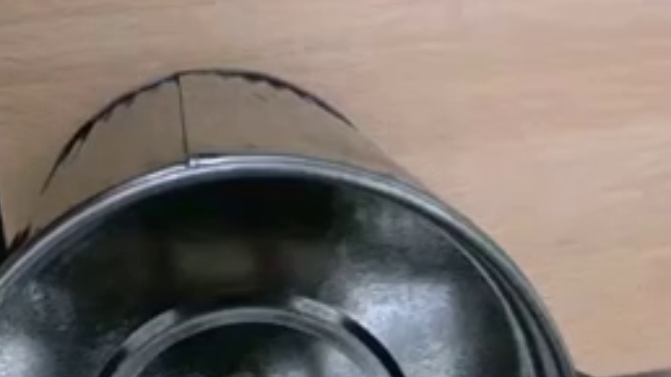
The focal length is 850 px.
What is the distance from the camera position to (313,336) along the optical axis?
9.6 cm

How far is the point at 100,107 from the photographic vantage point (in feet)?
0.567

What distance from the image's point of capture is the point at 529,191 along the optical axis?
20.2cm

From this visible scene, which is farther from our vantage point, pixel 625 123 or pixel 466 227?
pixel 625 123

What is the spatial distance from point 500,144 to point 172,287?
121 millimetres

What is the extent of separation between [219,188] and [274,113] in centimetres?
3.7

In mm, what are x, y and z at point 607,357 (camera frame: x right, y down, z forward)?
(64, 41, 215)

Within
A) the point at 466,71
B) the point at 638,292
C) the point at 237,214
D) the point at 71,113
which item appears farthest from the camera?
the point at 638,292

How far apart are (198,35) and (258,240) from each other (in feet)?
0.311

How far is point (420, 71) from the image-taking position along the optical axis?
19.1cm

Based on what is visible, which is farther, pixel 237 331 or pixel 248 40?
pixel 248 40

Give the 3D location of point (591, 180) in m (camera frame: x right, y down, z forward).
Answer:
(0.056, -0.001, 0.206)

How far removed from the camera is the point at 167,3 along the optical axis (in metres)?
0.174

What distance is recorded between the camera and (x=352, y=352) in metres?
0.097

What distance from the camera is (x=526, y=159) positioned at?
0.201 m

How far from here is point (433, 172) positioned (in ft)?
0.642

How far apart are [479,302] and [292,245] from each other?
2.3cm

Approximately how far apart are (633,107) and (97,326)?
15.1 cm

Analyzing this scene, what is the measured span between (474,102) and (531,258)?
3.9 centimetres

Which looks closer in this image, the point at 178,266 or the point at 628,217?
the point at 178,266

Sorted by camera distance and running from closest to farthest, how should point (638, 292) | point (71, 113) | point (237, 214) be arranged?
1. point (237, 214)
2. point (71, 113)
3. point (638, 292)

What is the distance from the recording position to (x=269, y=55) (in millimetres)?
181

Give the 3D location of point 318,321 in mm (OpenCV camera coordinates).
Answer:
(-2, 15, 95)
